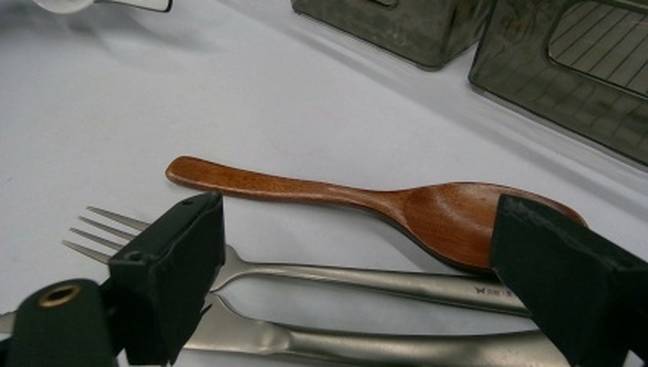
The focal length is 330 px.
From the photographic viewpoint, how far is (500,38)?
0.17m

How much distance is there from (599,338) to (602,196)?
0.382 ft

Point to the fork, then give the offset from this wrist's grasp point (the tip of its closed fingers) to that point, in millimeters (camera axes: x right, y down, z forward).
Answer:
(344, 277), offset (-1, 30, 16)

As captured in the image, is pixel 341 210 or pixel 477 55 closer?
pixel 341 210

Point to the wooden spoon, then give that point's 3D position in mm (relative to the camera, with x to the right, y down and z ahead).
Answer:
[306,188], at (-8, 2, 151)

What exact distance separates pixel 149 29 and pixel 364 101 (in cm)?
21.2

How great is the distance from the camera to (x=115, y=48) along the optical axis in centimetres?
26.8

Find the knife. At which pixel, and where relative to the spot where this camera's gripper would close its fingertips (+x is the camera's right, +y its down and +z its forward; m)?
[344, 344], offset (-0.002, 0.047, -0.001)

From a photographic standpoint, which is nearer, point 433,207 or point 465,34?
point 433,207

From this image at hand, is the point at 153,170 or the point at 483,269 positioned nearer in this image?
the point at 483,269

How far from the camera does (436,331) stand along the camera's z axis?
117 millimetres

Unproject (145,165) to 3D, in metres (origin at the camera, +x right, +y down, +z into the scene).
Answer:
(-0.097, -0.010, 0.180)

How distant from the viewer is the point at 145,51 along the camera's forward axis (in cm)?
26.1

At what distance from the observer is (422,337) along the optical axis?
11.2cm

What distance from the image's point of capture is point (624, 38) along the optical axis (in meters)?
0.22

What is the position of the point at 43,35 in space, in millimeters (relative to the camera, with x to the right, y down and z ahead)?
(-247, -130, 291)

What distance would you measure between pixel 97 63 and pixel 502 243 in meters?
0.30

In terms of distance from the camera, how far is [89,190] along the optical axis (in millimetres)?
171

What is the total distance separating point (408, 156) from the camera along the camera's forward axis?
17.0cm

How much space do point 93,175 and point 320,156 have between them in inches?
4.84
